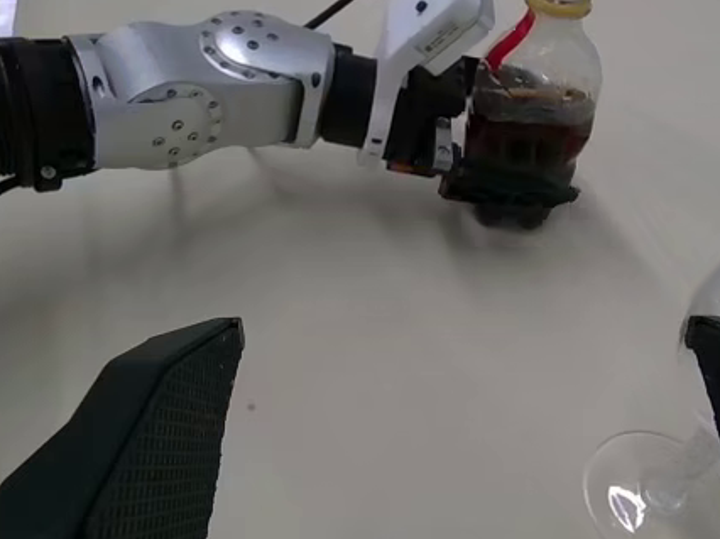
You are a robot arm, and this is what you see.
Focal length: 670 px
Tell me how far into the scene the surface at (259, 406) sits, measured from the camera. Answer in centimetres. 33.1 cm
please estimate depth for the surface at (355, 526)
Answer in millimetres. 292 mm
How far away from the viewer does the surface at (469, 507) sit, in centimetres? 29.9 cm
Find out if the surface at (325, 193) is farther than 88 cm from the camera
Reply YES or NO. NO
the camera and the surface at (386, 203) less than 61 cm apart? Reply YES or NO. YES
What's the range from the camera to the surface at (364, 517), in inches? 11.6 in
